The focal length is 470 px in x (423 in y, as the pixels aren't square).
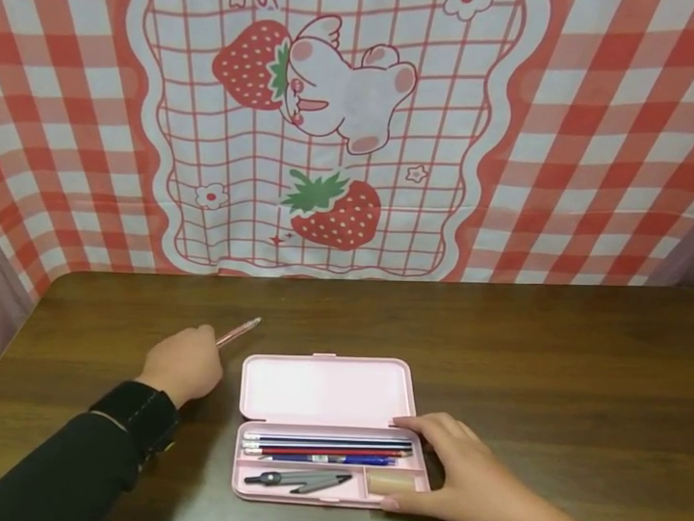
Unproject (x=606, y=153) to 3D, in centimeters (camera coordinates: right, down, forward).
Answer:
(29.5, -13.8, 63.8)

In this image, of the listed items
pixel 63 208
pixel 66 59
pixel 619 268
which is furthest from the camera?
pixel 619 268

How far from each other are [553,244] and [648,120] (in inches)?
7.57

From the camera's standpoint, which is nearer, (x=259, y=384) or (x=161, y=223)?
(x=259, y=384)

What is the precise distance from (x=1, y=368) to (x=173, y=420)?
325 mm

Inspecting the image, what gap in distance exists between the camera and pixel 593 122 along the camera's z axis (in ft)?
1.99

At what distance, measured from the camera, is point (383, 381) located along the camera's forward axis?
1.865 ft

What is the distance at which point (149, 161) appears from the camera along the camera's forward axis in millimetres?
600

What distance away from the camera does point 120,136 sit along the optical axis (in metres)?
0.57

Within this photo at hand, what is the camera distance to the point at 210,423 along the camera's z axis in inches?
20.95

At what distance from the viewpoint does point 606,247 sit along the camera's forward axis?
74.4 centimetres

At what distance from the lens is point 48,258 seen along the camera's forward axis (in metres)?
0.68

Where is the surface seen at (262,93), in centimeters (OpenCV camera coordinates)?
(-10.4, -22.5, 56.7)

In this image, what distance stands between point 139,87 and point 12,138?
0.19 meters

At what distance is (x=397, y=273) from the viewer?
29.97 inches

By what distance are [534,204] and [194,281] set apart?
507 millimetres

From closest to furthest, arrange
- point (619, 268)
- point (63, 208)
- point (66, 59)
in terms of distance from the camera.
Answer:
point (66, 59) → point (63, 208) → point (619, 268)

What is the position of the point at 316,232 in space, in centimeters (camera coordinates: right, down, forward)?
(-4.7, -4.5, 69.7)

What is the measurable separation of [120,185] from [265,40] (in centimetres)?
29.2

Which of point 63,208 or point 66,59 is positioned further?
point 63,208

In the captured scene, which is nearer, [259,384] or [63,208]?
[259,384]

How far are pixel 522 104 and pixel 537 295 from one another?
324mm

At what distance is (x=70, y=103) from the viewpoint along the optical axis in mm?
531
